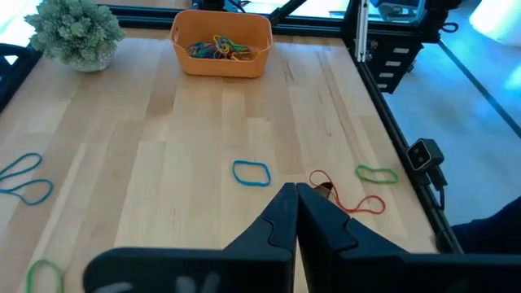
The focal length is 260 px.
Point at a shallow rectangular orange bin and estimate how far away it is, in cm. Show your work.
Location: (198, 24)
Edge pixels: (172, 41), (270, 47)
Span in the image = sqrt((270 - 172)^2 + (47 - 41)^2) = 98 px
Actual span ≈ 21.4 cm
Distance = focal length * actual span / span in the image = 260 * 21.4 / 98 = 56.8 cm
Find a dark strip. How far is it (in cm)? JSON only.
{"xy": [500, 110], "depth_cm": 194.5}
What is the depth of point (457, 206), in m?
1.398
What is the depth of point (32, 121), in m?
0.452
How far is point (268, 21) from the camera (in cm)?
57.6
